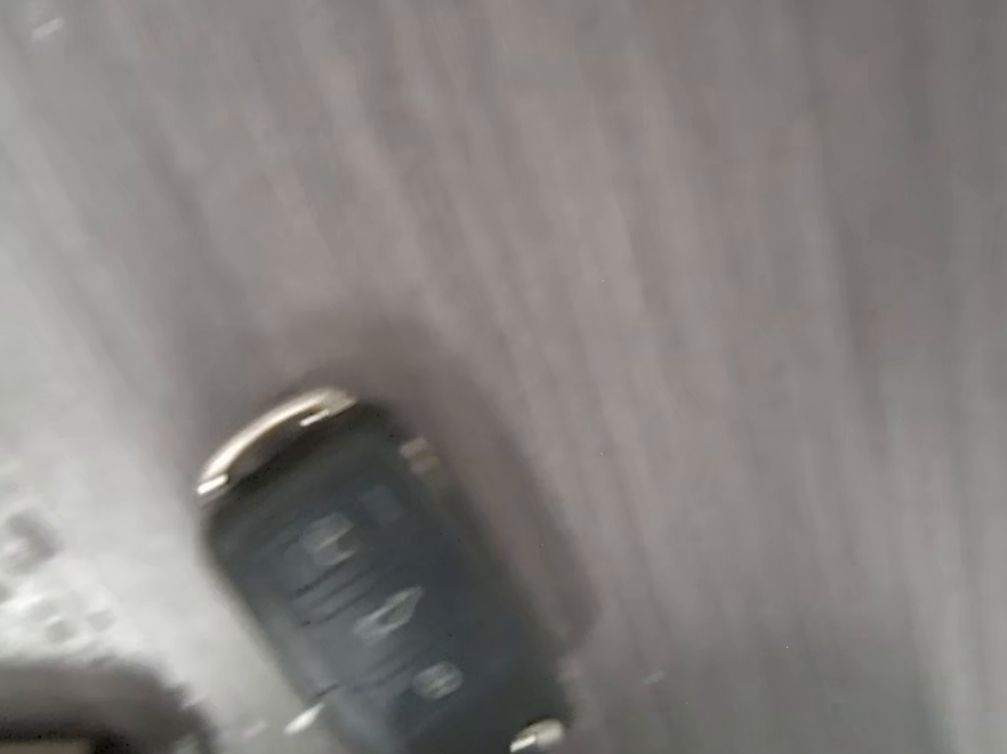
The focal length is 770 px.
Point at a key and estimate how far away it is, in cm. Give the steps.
Location: (389, 592)
Edge pixels: (278, 667), (488, 531)
Size in the image = √((488 - 278)² + (667 - 531)²) = 250 px
Actual size ≈ 3.5 cm
Depth = focal length × actual size / size in the image = 770 × 3.5 / 250 = 10.8 cm
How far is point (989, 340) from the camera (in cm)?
13.6
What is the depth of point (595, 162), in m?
0.11
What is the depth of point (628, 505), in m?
0.13
